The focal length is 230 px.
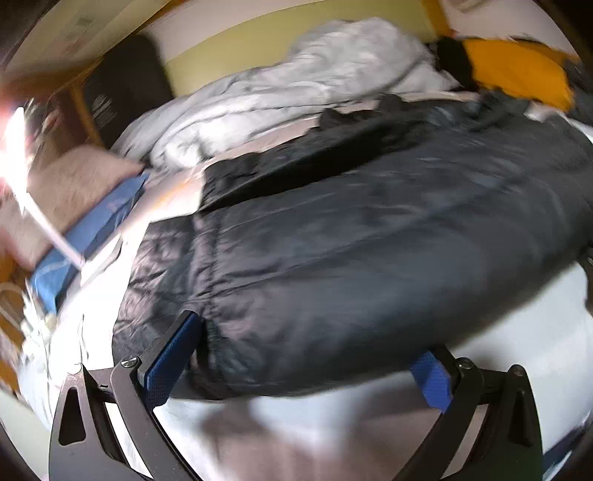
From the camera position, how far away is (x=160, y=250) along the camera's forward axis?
0.144 meters

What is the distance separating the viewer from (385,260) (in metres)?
0.081

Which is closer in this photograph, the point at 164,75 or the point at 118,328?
the point at 118,328

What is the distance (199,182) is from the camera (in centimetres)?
48.5

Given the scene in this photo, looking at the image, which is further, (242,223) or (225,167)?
(225,167)

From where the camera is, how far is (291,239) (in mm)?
108

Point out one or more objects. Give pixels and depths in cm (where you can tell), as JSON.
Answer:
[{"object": "white-sheeted bed", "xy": [500, 351]}, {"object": "large dark puffy quilted jacket", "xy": [352, 229], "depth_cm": 9.8}]

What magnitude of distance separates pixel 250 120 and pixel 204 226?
0.580 metres

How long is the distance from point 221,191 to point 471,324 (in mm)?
237

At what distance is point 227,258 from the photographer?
11.6 cm

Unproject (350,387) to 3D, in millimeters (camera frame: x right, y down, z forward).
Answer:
(26, 67, 91)

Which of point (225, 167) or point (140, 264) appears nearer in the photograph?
point (140, 264)

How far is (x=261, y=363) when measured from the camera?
0.083m

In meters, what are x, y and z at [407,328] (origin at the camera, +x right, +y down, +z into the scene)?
(0.041, 0.029, 0.072)

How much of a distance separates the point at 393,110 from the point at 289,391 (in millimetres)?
408

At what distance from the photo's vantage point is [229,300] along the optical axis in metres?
0.099

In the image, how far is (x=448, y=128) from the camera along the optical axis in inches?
6.77

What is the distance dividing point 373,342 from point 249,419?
0.252 feet
